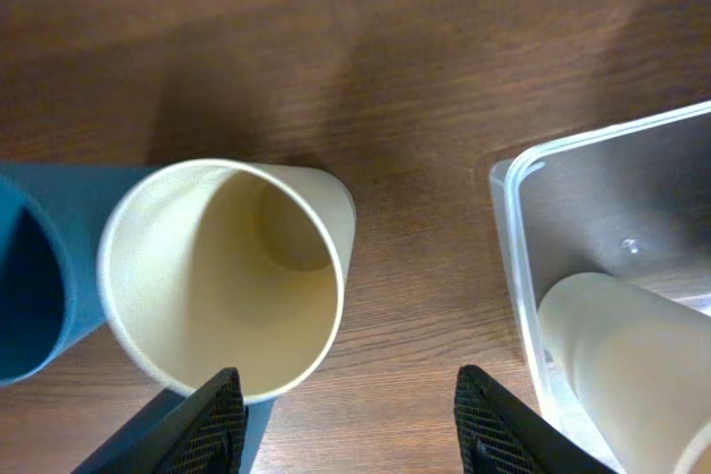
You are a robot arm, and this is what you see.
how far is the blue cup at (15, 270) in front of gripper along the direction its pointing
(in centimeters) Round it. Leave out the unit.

12

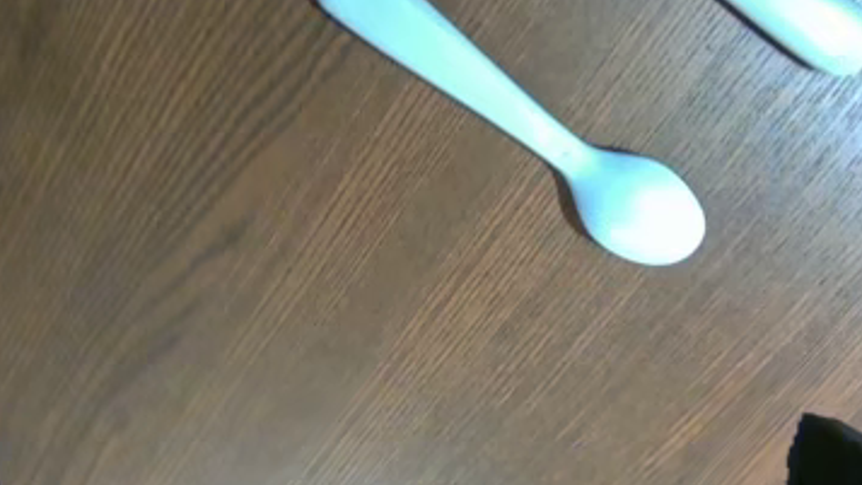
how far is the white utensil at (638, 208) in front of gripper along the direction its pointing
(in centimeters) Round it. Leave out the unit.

16

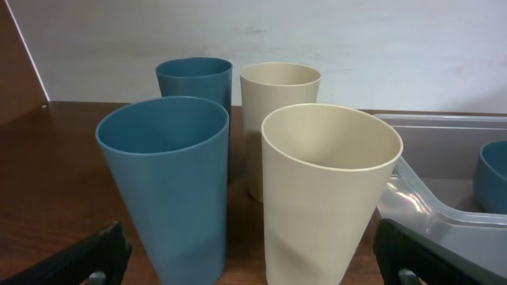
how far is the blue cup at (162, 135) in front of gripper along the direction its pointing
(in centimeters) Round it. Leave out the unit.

14

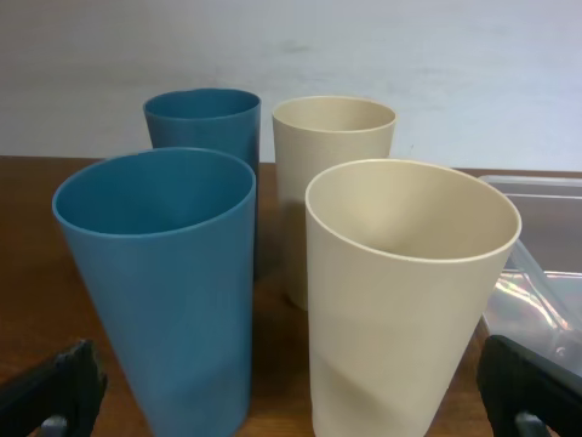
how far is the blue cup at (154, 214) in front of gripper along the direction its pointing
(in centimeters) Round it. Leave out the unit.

14

